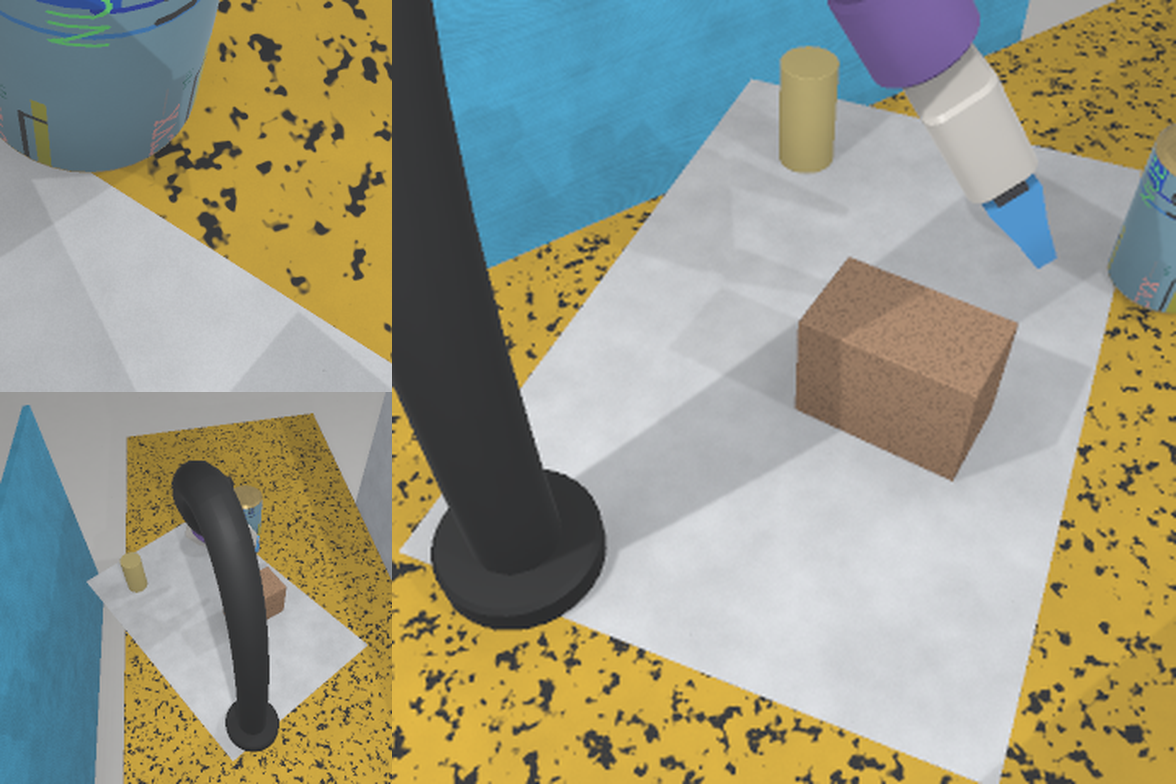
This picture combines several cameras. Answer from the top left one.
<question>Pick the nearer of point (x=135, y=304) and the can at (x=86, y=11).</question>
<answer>The can at (x=86, y=11).</answer>
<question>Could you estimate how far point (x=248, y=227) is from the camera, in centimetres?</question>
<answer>27.1 centimetres.</answer>
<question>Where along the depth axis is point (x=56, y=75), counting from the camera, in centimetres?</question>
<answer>21.5 centimetres.</answer>
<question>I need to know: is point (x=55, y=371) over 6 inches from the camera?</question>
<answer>Yes.</answer>
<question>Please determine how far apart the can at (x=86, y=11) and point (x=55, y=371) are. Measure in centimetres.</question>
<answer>10.9 centimetres.</answer>
